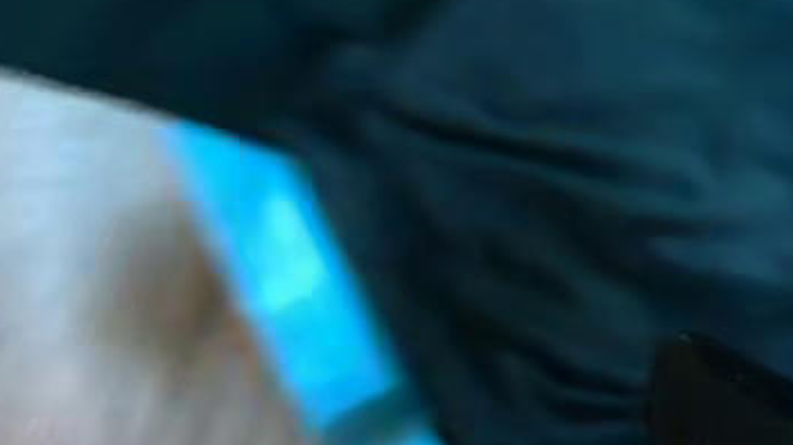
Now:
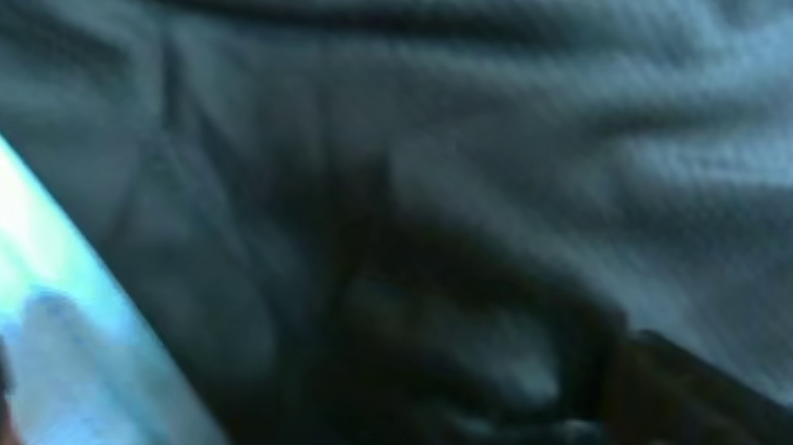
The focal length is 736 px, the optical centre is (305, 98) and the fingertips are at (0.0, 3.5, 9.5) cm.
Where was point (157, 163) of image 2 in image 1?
[388, 211]
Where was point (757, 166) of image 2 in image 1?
[729, 262]
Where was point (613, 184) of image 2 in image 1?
[643, 260]
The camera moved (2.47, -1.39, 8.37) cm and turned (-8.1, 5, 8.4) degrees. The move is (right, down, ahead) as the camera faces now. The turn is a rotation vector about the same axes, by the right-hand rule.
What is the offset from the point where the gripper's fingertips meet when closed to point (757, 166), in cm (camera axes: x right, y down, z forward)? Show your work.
Match in image 1: (729, 262)
Lens distortion: small
Corrected for the turn = (729, 262) rotated by (8.1, -5, -8.4) degrees = (653, 96)
Disparity in x = 653 - 757 = -104 px
Pixels from centre = 653 - 305 = 348 px
Depth = (focal length * move right - pixels from centre * move ahead) / disparity = (736 * 2.47 - 348 * 8.37) / (-104) = (1817.92 - 2912.76) / (-104) = -1094.84 / (-104) = 10.5 cm
Right of the camera = (x - centre x) * depth / focal length = (757 - 305) * 10.5 / 736 = 6.4 cm
Down from the camera = (y - centre y) * depth / focal length = (166 - 98) * 10.5 / 736 = 1.0 cm
From the fingertips = (right, down, depth) - fingertips = (6.4, 1.0, 10.5) - (0.0, 3.5, 9.5) = (6.4, -2.5, 1.0) cm
Would the fingertips close on that exact spot? no
